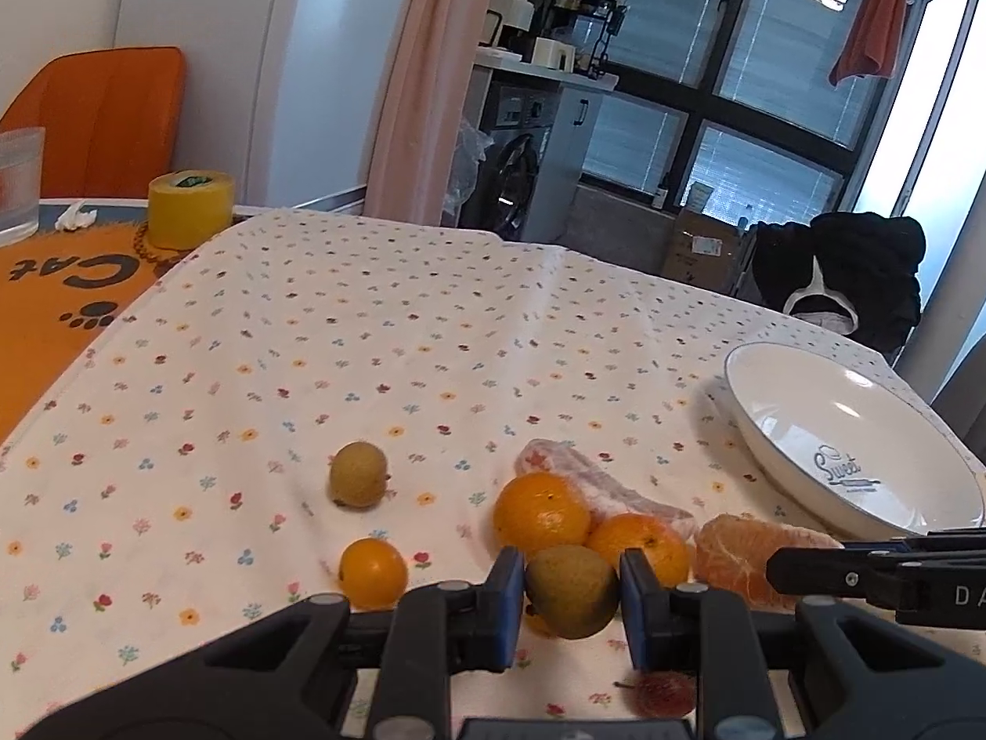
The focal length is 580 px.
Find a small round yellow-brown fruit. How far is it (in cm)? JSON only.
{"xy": [356, 470], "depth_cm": 22.5}
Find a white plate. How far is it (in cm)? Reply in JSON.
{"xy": [839, 442], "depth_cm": 39.7}
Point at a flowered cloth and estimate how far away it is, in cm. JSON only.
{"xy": [157, 506], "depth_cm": 19.2}
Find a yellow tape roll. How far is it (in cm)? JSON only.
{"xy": [191, 205], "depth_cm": 36.9}
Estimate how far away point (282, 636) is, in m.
0.08
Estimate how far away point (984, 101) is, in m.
1.19
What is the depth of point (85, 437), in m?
0.20
